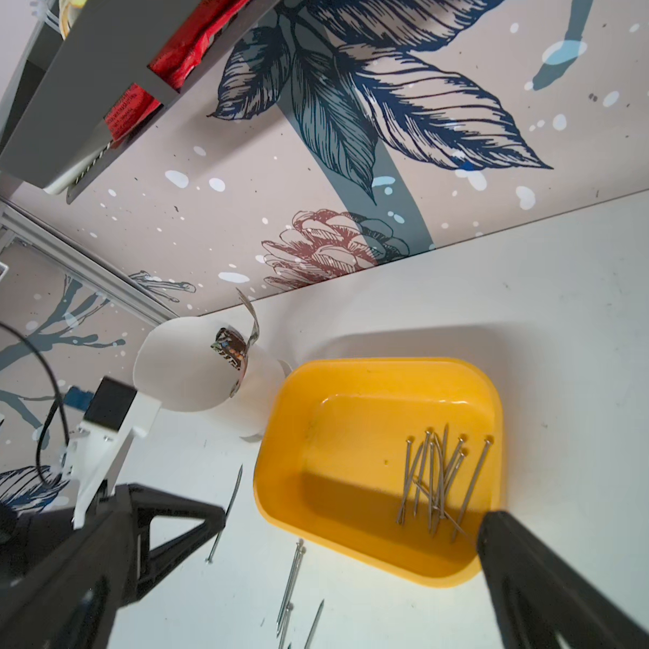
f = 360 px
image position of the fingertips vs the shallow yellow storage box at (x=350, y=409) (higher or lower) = lower
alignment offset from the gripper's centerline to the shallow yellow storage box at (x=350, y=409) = right 5.5 centimeters, down 19.3 centimeters
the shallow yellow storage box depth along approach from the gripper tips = 28.1 centimeters
